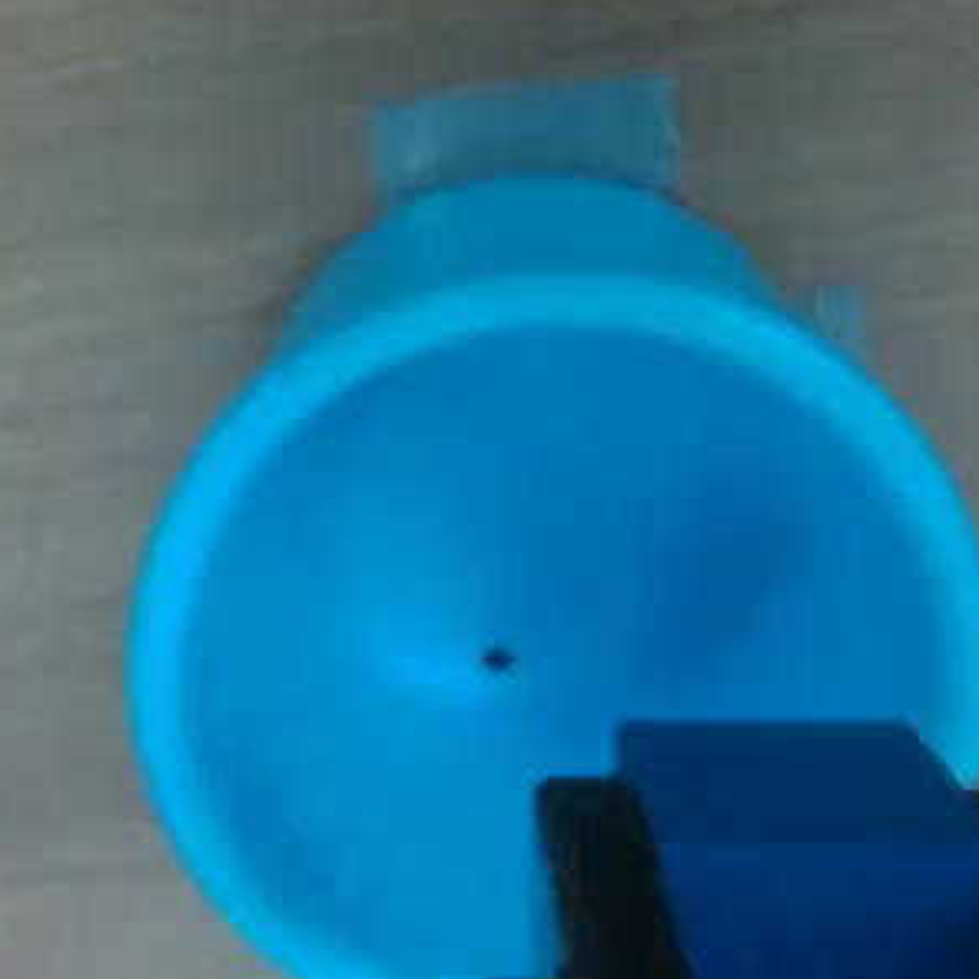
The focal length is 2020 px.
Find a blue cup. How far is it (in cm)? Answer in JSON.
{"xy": [539, 489], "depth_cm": 30.2}
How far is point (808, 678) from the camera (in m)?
0.28
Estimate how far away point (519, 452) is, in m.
0.30
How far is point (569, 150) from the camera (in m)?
0.29
